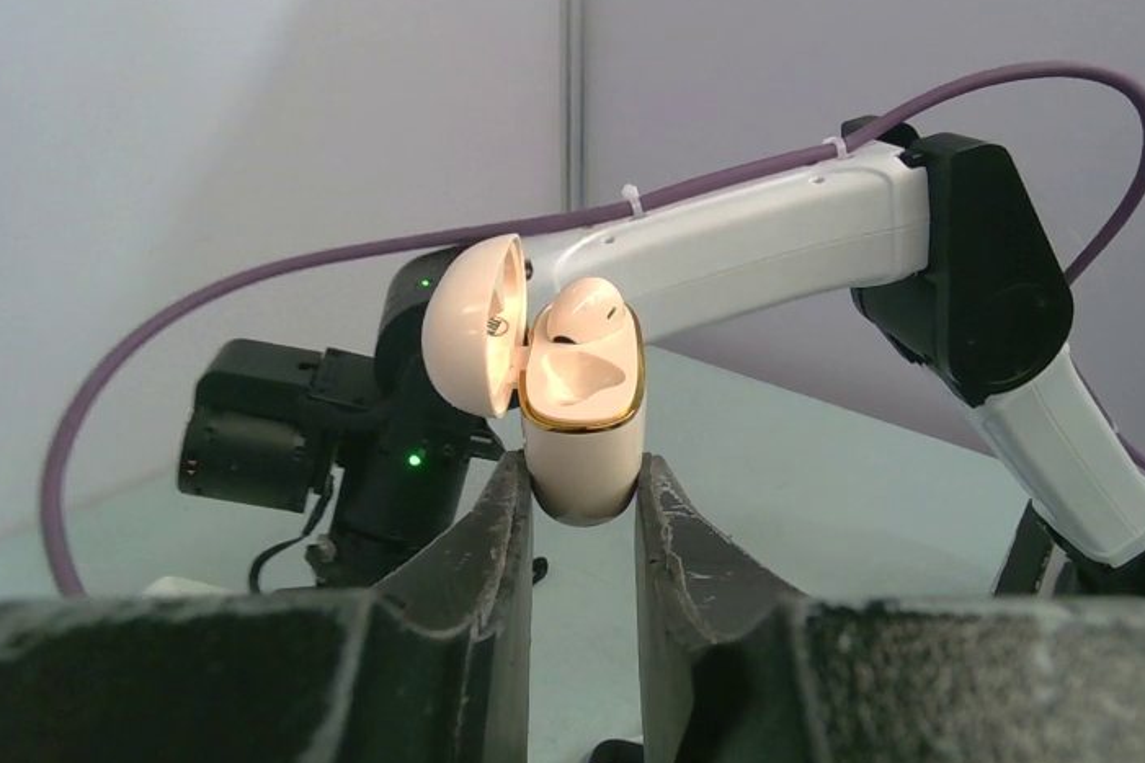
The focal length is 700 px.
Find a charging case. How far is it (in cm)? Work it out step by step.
Position in the image: (490, 356)
Edge pixels: (454, 262), (639, 467)
Size in the image = √((639 − 454)² + (467 − 262)²) = 276 px
True size ≈ 5.0 cm
Distance from the camera = focal length × true size / size in the image = 700 × 5.0 / 276 = 12.7 cm
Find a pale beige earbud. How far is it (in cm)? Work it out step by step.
Position in the image: (587, 306)
Edge pixels: (551, 311), (626, 311)
Size in the image = 626 − 551 = 75 px
True size ≈ 1.5 cm
Distance from the camera = focal length × true size / size in the image = 700 × 1.5 / 75 = 14.0 cm
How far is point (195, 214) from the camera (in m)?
0.671
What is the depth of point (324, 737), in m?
0.039
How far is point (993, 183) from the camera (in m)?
0.275
